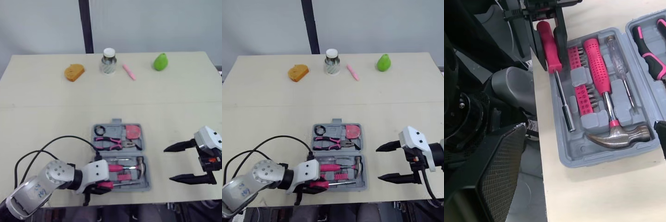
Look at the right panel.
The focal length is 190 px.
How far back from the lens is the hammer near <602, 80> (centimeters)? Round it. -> Close to 25 centimeters.
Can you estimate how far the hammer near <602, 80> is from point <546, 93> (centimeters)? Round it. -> It's about 9 centimeters.
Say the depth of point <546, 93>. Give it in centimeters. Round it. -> It's roughly 30 centimeters from the lens.
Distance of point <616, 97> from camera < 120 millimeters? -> No
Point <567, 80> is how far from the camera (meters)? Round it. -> It's 0.29 meters away.
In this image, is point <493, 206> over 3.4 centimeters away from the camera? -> Yes
